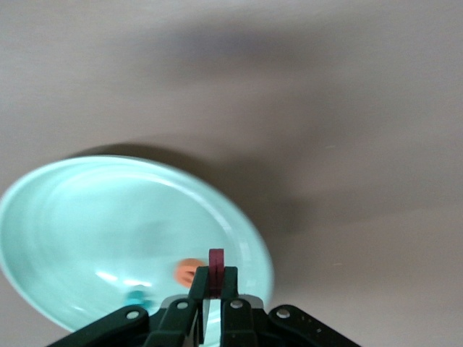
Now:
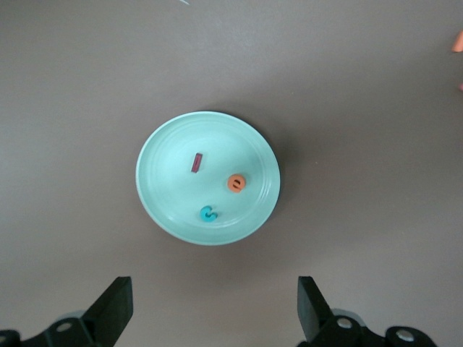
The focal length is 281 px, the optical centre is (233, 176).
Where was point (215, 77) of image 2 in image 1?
[173, 83]
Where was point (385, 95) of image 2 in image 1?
out of view
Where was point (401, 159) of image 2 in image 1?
out of view
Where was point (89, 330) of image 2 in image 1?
on the gripper
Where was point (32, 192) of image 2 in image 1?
out of view
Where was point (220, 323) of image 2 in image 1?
out of view
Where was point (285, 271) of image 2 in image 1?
out of view
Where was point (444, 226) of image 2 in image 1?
out of view
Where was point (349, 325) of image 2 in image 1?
on the gripper
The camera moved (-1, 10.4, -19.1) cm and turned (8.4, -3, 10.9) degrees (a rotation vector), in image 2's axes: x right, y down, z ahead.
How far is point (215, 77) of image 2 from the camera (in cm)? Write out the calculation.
Match in image 1: (173, 83)
Lens distortion: small
With the camera's turn undone = (173, 83) rotated by (-8.4, 3, -10.9) degrees = (178, 138)
Parallax in y = 138 - 77 = 61 px
Pixels from centre = 138 - 176 = -38 px
Depth = (focal length * move down - pixels from centre * move ahead) / parallax = (281 * 10.4 - (-38) * (-19.1)) / 61 = (2922.4 - 725.8) / 61 = 2196.6 / 61 = 36.0 cm
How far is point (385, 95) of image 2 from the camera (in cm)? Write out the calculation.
Match in image 1: out of view, so can't triangulate
Depth by eye ≈ 36.3 cm
